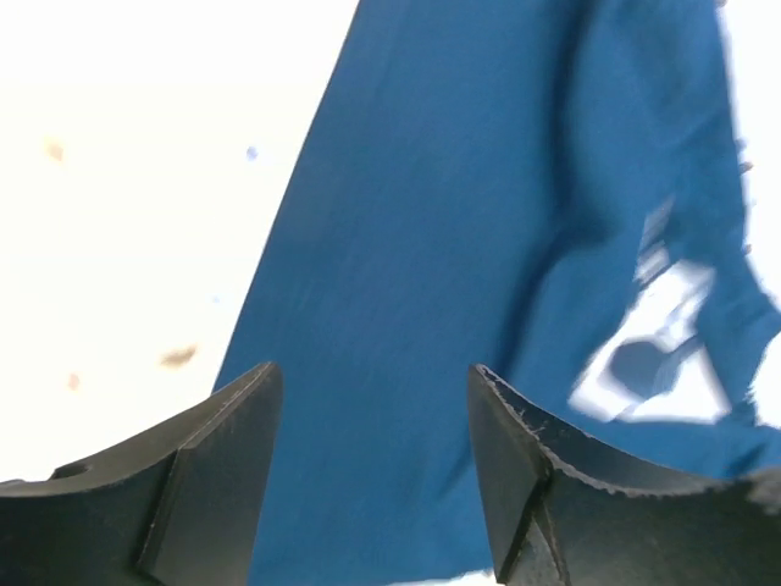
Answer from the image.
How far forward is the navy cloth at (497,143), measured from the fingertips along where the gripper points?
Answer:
Approx. 6.8 inches.
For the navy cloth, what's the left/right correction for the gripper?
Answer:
2.7 inches right or so.
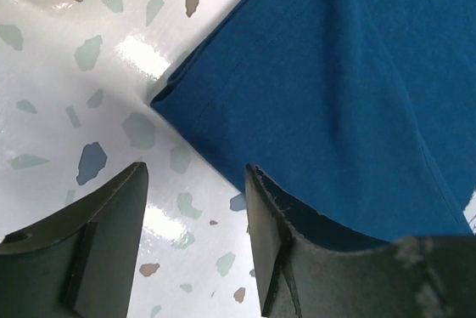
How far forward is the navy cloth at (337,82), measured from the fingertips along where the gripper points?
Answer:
Approx. 2.8 inches.
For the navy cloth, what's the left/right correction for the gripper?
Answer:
3.3 inches right or so.
